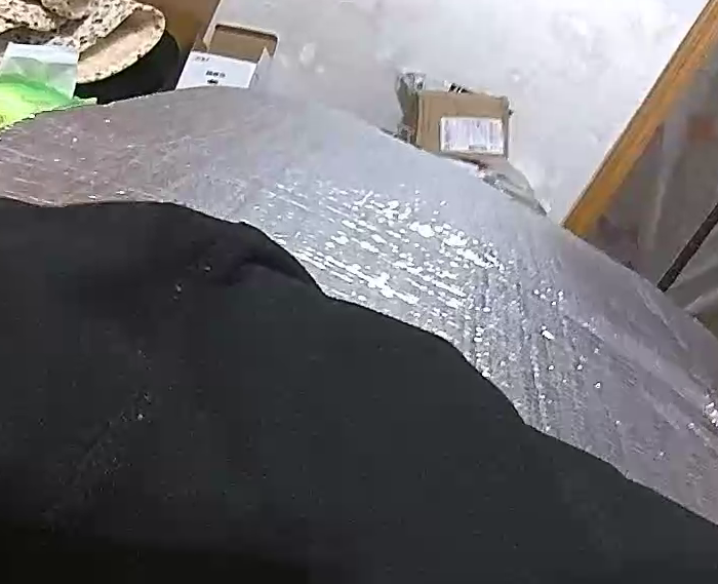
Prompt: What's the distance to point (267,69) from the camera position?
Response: approximately 139.5 cm

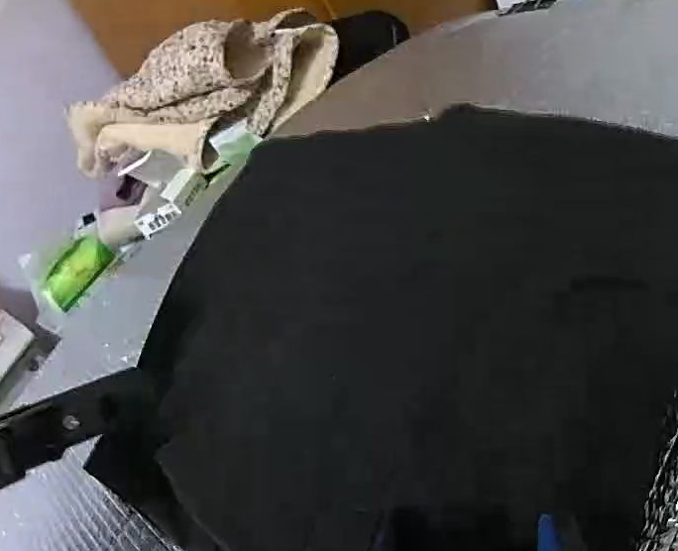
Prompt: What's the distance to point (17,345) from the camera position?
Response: approximately 102.7 cm

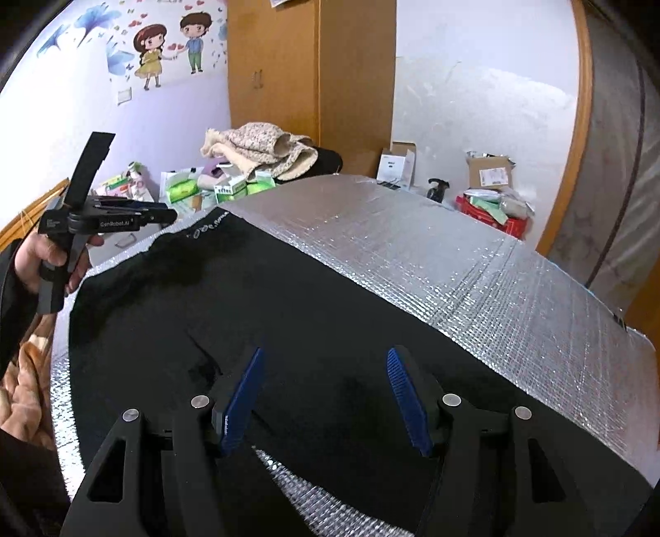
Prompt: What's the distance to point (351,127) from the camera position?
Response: approximately 101.5 cm

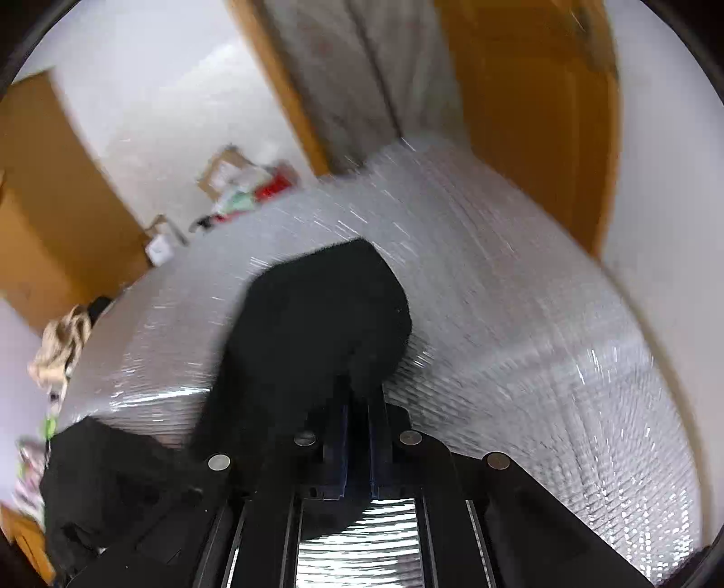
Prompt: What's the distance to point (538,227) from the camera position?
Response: approximately 19.1 cm

